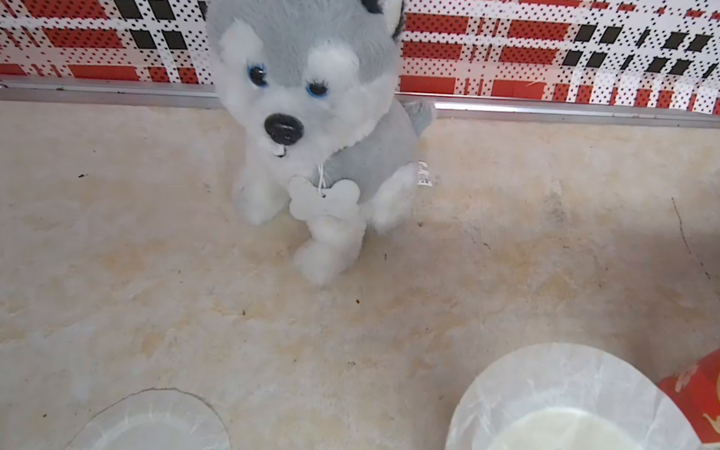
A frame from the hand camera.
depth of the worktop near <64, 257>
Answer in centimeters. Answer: 40.7
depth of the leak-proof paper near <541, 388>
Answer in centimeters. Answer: 17.8
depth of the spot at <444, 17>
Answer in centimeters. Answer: 45.8
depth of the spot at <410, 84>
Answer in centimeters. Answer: 53.5
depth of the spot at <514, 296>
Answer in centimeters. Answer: 38.2
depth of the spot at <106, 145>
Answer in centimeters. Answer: 46.5
